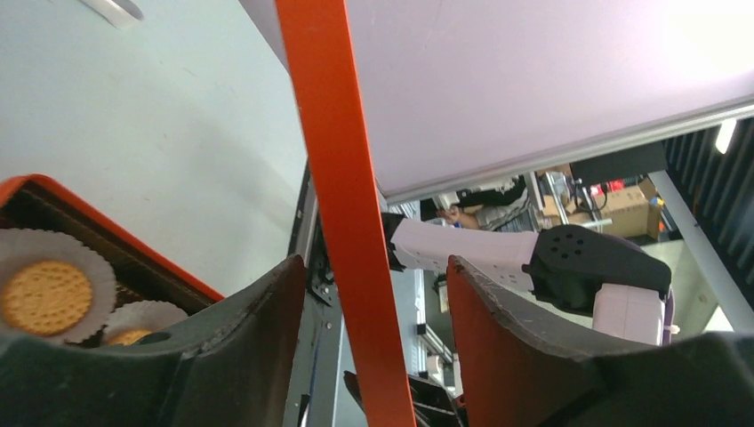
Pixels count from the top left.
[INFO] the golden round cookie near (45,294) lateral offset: 9 inches left
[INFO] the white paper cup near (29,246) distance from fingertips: 10 inches
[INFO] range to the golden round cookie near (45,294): 10 inches
